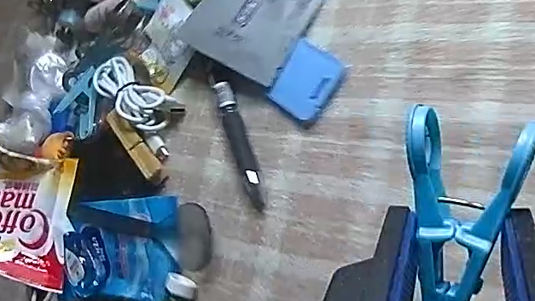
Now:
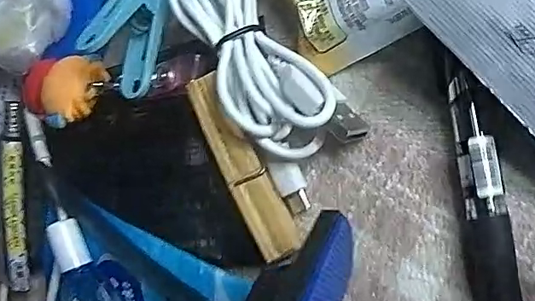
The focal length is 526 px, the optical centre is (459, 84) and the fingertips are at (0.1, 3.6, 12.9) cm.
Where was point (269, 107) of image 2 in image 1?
[137, 107]
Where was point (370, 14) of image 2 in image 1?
[174, 55]
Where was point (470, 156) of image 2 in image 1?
[218, 93]
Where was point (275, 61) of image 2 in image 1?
[139, 92]
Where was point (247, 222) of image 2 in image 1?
[137, 165]
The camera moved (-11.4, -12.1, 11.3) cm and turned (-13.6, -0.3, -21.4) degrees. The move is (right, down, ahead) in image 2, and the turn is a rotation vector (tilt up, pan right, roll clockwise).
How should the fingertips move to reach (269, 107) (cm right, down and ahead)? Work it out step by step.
In image 1: (137, 107)
Lens distortion: too large to triangulate
Depth by eye ≈ 13.9 cm
Right of the camera ≈ -5.3 cm
Down from the camera ≈ 0.6 cm
From the fingertips = (right, down, depth) - fingertips = (-5.3, 0.6, 13.9) - (0.1, 3.6, 12.9) = (-5.4, -3.0, 1.0) cm
Is that point where the fingertips would close? no
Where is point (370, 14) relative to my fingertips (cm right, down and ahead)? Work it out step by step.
In image 1: (174, 55)
Lens distortion: too large to triangulate
Depth by eye ≈ 14.8 cm
Right of the camera = (x - centre x) · depth / focal length = (370 - 459) · 14.8 / 526 = -2.5 cm
Down from the camera = (y - centre y) · depth / focal length = (14 - 84) · 14.8 / 526 = -2.0 cm
From the fingertips = (right, down, depth) - fingertips = (-2.5, -2.0, 14.8) - (0.1, 3.6, 12.9) = (-2.6, -5.6, 1.9) cm
Is that point where the fingertips would close? no
